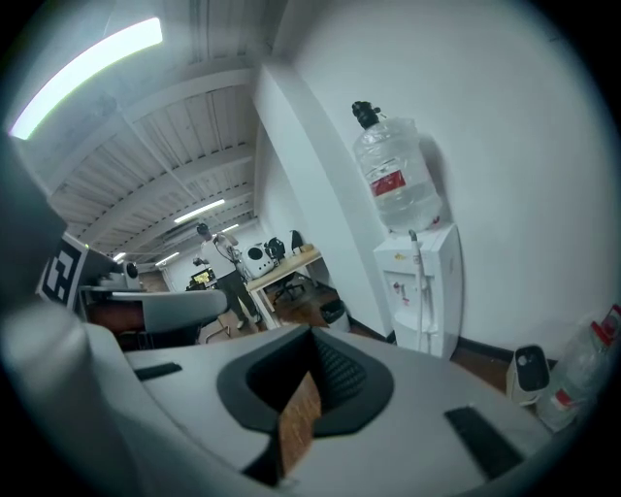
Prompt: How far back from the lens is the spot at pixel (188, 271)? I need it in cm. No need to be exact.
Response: Close to 418 cm.

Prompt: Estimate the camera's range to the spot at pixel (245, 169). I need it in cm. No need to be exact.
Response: Somewhere near 333 cm.

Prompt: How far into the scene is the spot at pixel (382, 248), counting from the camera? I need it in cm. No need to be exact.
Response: The depth is 61 cm.

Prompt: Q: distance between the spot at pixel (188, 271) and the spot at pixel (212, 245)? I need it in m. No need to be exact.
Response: roughly 3.54 m

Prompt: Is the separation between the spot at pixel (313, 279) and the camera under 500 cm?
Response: yes

